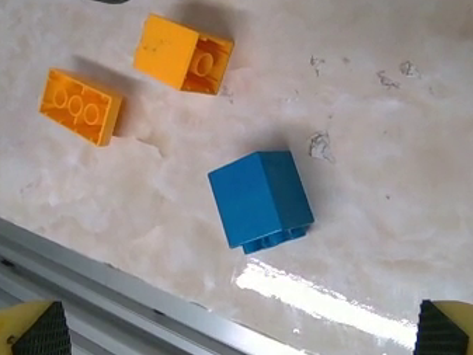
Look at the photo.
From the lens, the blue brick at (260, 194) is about 254 millimetres away.
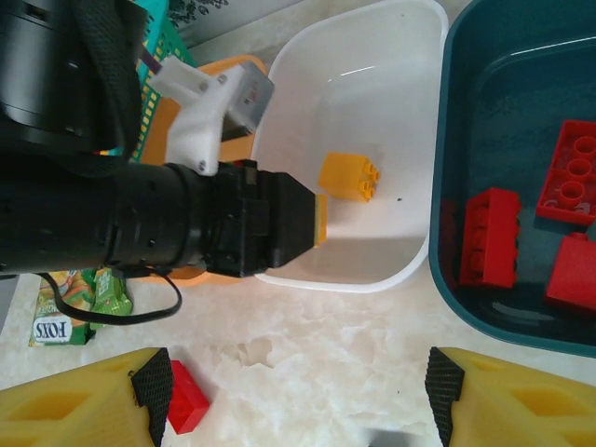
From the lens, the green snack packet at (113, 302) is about 451 millimetres away.
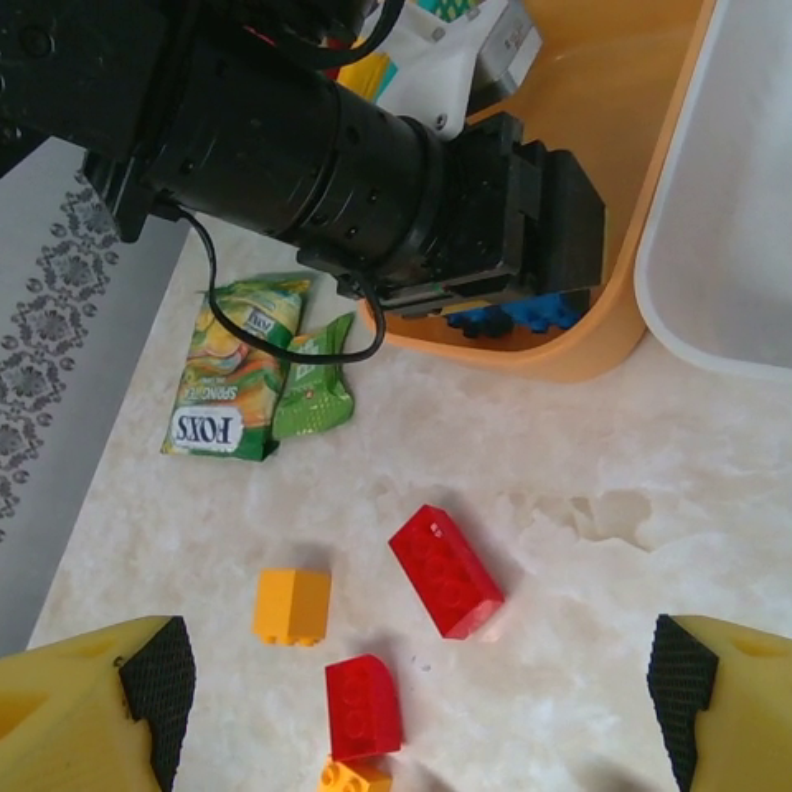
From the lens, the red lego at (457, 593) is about 323 millimetres away.
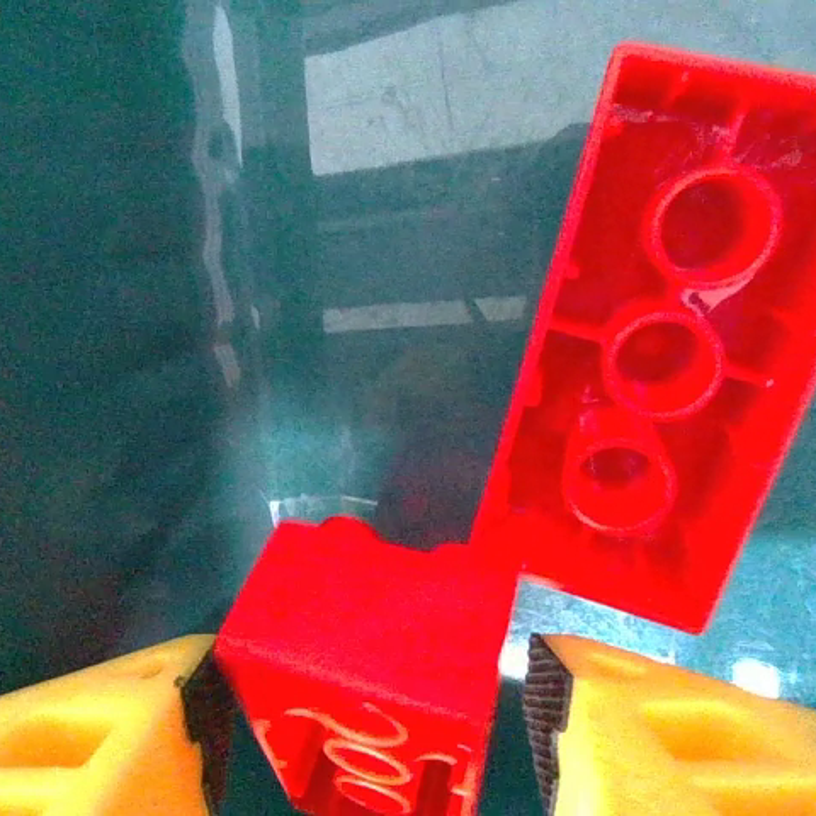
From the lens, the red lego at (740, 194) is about 72 millimetres away.
